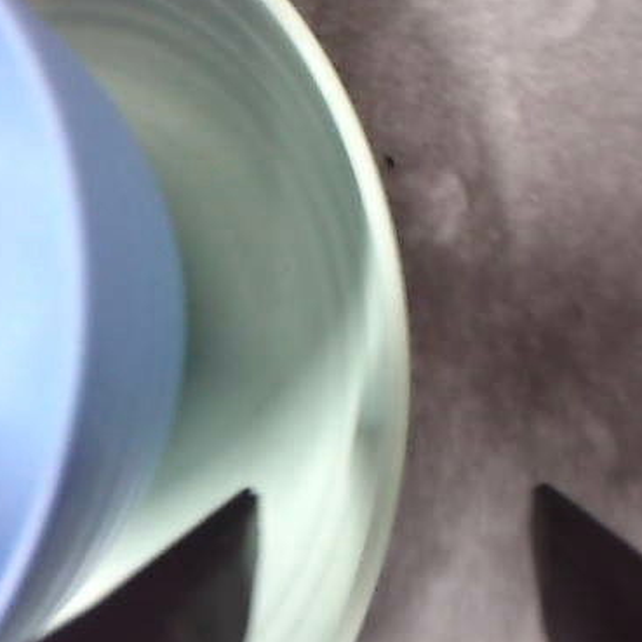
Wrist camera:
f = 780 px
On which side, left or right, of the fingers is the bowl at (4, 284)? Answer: left
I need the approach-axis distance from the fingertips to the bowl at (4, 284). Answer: 6.6 centimeters
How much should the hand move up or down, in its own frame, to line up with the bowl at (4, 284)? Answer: up by 1.6 centimeters
